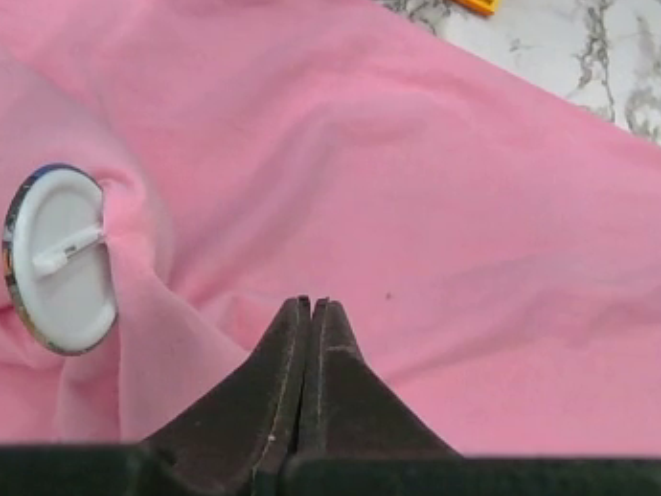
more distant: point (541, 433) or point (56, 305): Point (541, 433)
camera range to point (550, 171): 42.5 cm
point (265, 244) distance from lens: 34.4 cm
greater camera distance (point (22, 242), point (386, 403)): Point (22, 242)
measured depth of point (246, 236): 34.3 cm
